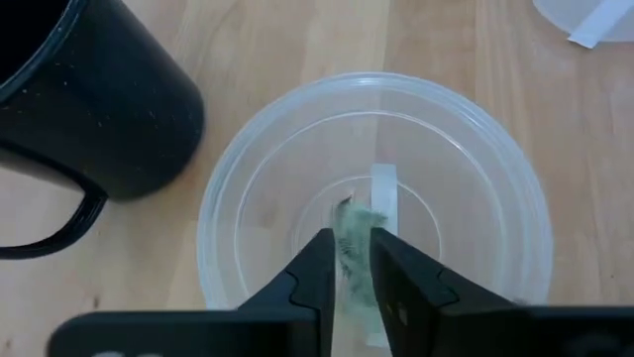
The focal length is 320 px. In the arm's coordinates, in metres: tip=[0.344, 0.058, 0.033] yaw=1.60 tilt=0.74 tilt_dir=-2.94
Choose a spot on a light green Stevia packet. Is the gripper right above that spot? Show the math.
Light green Stevia packet: at (353, 260)
Where the gripper would land: (354, 251)
Error right in the picture: about -0.001 m
Error up in the picture: about -0.004 m
Picture right, in the arm's axes = (cos(yaw), sin(yaw)) = (cos(1.60), sin(1.60)) = (-0.029, 1.000)
Picture up, in the arm's axes = (-sin(yaw), cos(yaw)) = (-1.000, -0.029)
Move = error right * picture right + error up * picture up = -0.001 * (-0.029, 1.000) + (-0.004) * (-1.000, -0.029) = (0.004, -0.001) m
New position = tip + move = (0.344, 0.058) + (0.004, -0.001) = (0.348, 0.057) m
Distance to move = sqrt(0.004^2 + (-0.001)^2) = 0.004 m
Lined up (within 0.02 m)? 0.004 < 0.02, so yes
